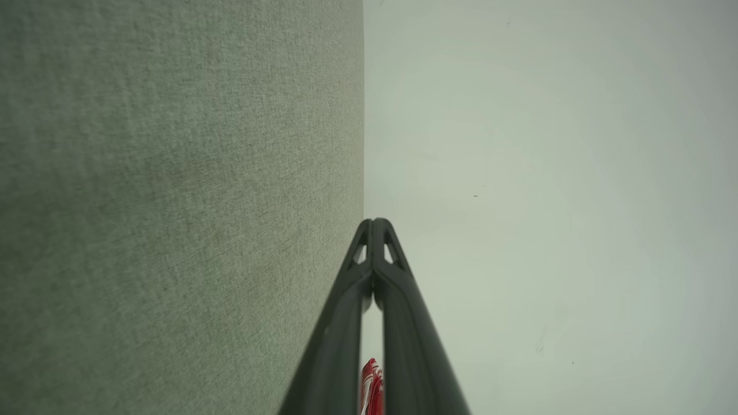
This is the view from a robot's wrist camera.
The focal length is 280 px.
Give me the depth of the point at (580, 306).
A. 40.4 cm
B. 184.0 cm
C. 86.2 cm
A.
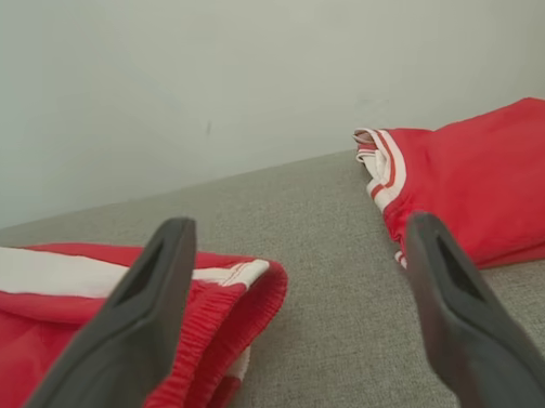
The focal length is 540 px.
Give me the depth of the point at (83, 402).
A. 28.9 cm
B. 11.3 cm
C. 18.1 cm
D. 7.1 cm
D.
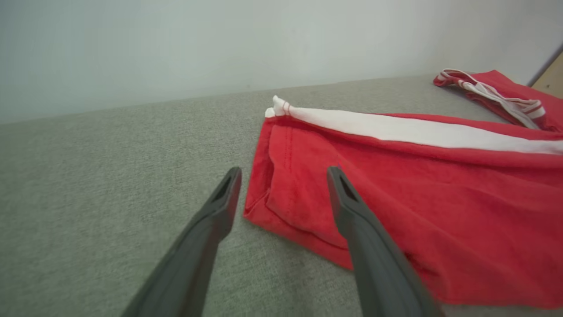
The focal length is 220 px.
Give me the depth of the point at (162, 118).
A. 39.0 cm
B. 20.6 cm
B.
